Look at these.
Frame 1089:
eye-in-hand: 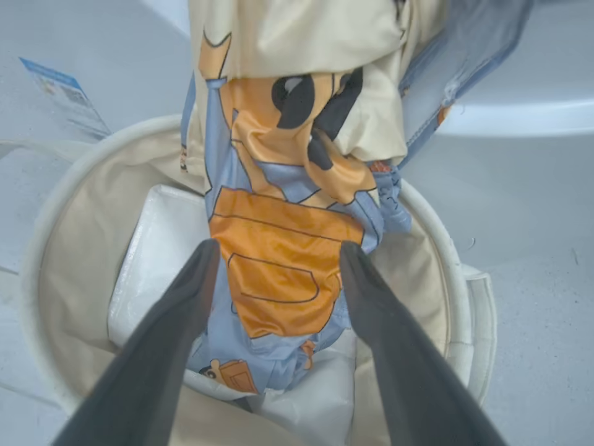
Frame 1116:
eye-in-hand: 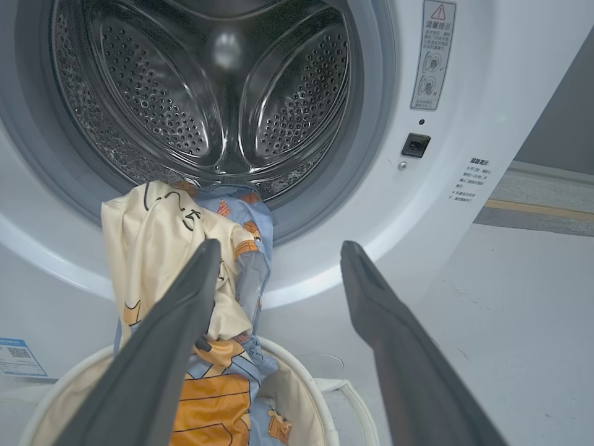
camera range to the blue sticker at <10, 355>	0.413m
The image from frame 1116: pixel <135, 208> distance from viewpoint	0.322m
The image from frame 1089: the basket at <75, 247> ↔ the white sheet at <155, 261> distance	0.063m
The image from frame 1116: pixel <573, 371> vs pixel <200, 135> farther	Pixel <573, 371>
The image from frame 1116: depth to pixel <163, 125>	0.608m
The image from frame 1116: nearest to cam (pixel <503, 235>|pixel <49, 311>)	Pixel <49, 311>
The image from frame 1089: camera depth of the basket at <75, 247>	0.229m
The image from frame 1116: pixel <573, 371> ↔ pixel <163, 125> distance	1.126m
